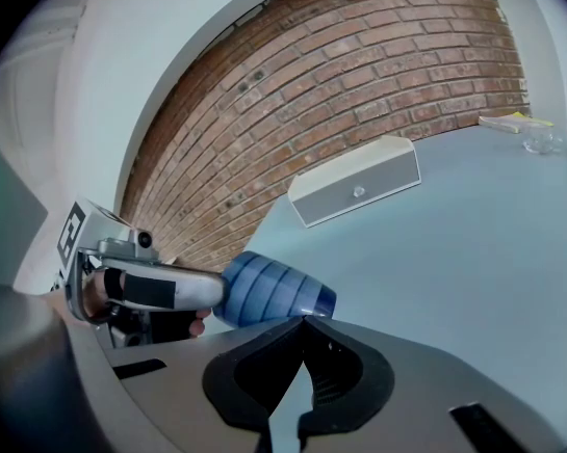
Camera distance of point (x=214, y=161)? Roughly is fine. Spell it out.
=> Sixty-seven centimetres
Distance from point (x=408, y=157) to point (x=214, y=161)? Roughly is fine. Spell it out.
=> Seventy-two centimetres
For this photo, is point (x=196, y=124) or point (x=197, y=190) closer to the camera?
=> Point (x=196, y=124)
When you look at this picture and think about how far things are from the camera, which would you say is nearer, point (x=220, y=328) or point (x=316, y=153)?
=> Point (x=220, y=328)
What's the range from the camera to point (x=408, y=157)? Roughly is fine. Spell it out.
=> Twenty centimetres
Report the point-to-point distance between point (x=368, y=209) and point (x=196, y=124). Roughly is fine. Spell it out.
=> Seventy-five centimetres
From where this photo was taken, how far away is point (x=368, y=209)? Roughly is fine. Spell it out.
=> Twenty-five centimetres
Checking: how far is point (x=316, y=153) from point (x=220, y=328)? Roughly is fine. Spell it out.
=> Fifty-nine centimetres
